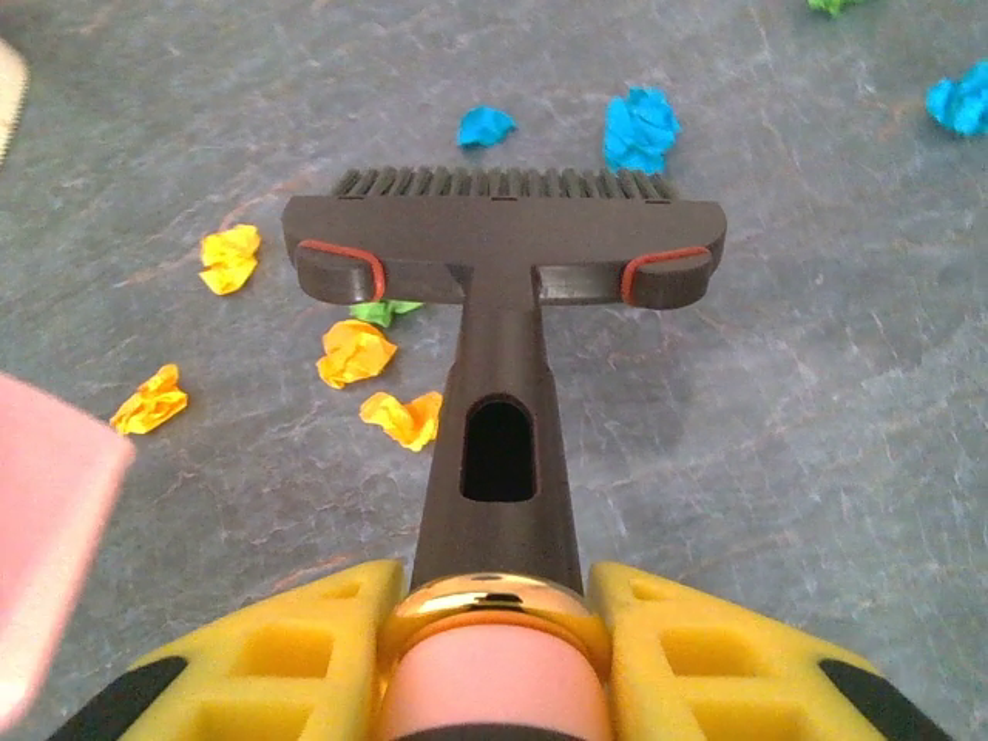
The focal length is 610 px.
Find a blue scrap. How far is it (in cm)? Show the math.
Location: (642, 127)
Edge pixels: (606, 127), (677, 133)
Apparent size = √((677 − 606)² + (133 − 127)²) = 71 px
Actual size ≈ 4.1 cm
Distance = focal length × actual size ÷ apparent size = 610 × 4.1 ÷ 71 = 35.2 cm
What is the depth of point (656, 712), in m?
0.062
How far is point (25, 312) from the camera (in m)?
0.475
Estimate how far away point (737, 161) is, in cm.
35.4
